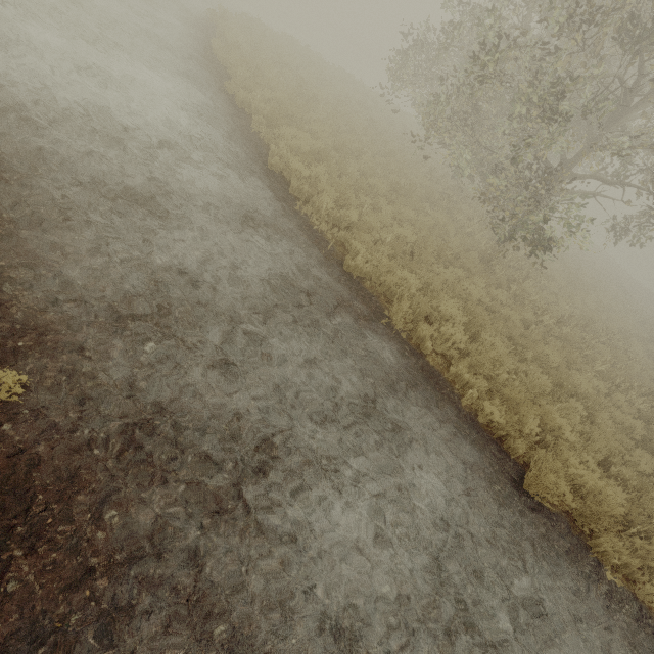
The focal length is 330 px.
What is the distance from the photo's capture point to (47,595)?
2.30m

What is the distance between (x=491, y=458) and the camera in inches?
223

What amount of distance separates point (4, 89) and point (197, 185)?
10.6ft

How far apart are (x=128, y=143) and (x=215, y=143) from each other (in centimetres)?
230

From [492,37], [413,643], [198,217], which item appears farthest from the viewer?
[492,37]

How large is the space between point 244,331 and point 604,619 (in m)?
6.62

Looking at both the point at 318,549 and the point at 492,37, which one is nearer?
the point at 318,549

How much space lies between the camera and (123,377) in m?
3.51

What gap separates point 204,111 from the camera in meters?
8.95

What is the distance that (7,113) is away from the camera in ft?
16.9

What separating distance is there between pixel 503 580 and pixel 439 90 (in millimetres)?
20109

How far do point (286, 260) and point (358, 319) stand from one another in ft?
5.96

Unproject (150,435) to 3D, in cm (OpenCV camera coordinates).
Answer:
(-177, 109, 329)

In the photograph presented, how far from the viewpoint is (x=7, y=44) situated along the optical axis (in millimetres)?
6367

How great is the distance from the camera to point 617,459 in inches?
274

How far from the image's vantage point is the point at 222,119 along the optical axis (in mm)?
9172

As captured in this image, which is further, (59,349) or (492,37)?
(492,37)

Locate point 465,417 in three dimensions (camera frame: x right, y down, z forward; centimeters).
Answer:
(255, 166, 602)

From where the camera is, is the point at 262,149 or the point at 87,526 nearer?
the point at 87,526

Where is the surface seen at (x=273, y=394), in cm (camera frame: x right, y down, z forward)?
(-71, 90, 434)

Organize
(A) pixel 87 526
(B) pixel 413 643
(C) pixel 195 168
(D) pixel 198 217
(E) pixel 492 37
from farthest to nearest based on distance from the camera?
1. (E) pixel 492 37
2. (C) pixel 195 168
3. (D) pixel 198 217
4. (B) pixel 413 643
5. (A) pixel 87 526

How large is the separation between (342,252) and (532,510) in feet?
19.8
